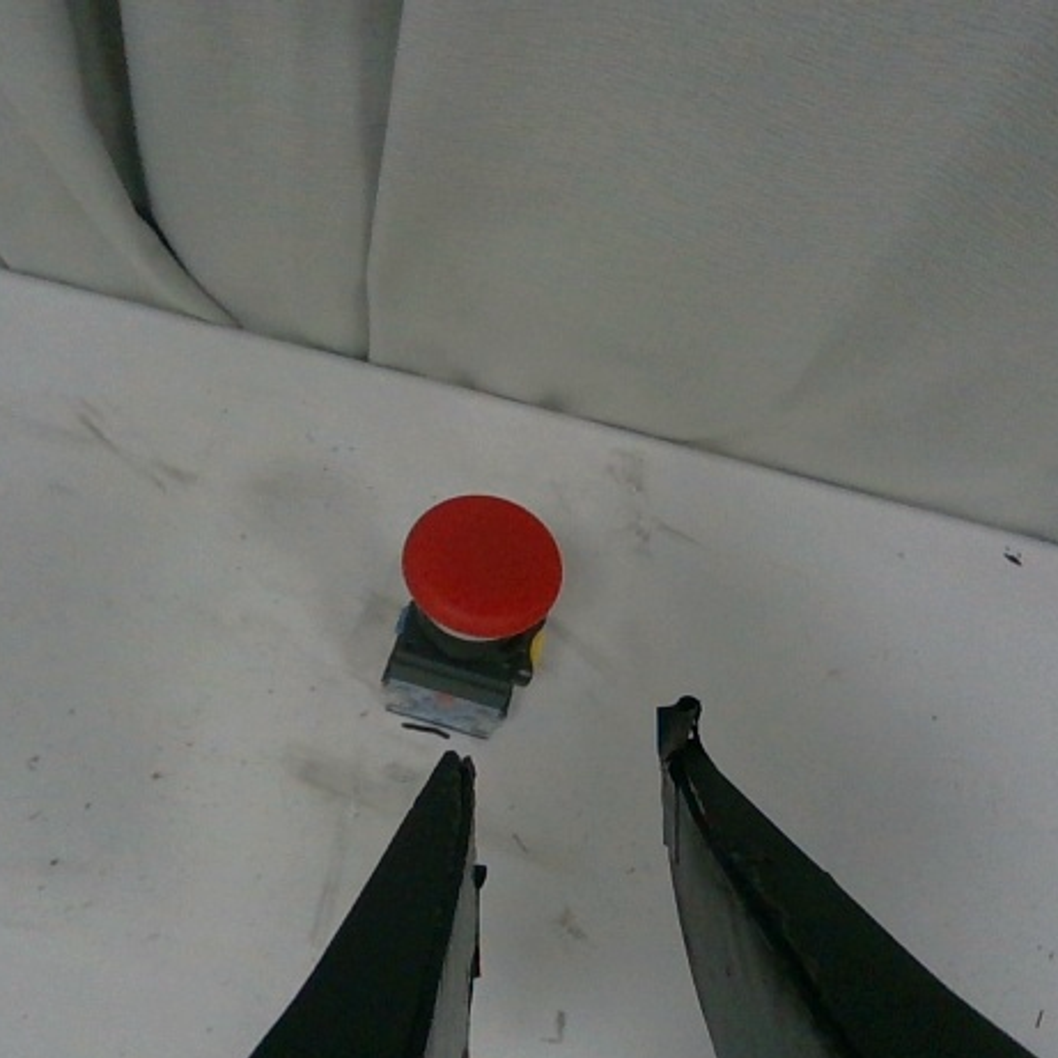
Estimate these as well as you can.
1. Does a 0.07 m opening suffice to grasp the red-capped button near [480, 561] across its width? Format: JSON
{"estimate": true}
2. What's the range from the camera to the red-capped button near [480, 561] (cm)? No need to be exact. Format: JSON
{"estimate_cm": 21}
